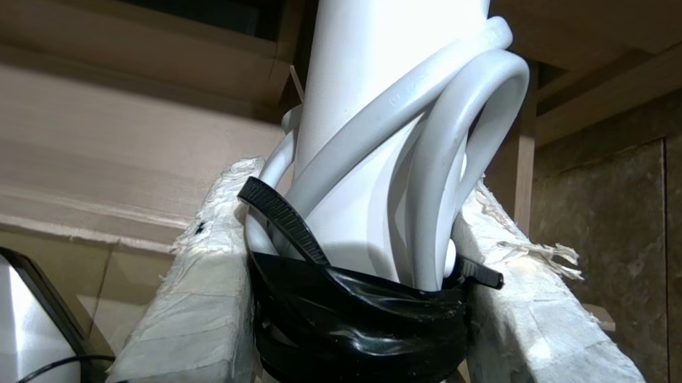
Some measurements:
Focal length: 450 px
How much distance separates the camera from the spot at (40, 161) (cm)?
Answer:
45.8 centimetres
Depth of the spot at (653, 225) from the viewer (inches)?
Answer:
18.2 inches
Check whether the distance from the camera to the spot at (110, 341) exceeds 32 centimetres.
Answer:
yes
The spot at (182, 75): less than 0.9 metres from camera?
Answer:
yes
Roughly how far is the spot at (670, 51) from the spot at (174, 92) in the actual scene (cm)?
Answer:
48.2 centimetres
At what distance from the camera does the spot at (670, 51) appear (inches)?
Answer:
15.4 inches
